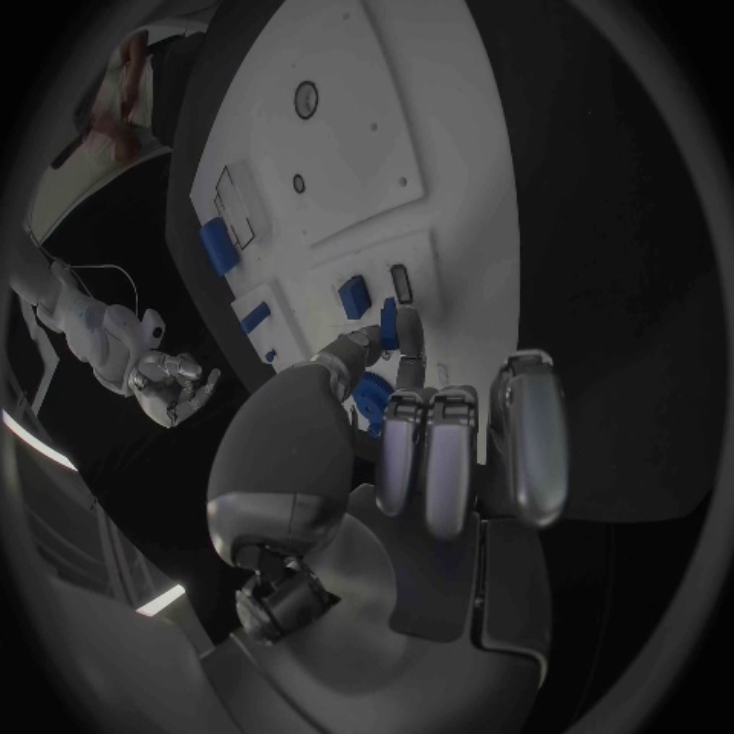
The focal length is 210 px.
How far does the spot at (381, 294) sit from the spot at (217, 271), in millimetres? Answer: The Euclidean distance from the spot at (217, 271) to the spot at (381, 294) measures 227mm.
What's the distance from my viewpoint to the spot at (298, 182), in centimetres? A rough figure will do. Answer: The distance between the lens and the spot at (298, 182) is 13cm.
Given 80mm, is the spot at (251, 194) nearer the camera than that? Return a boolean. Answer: false
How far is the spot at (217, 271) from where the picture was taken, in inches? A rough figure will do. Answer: The spot at (217, 271) lies at roughly 9in from the camera.
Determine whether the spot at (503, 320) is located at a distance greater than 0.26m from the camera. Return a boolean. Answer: false
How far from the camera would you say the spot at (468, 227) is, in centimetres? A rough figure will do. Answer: From the viewpoint of this photo, the spot at (468, 227) is 10cm away.
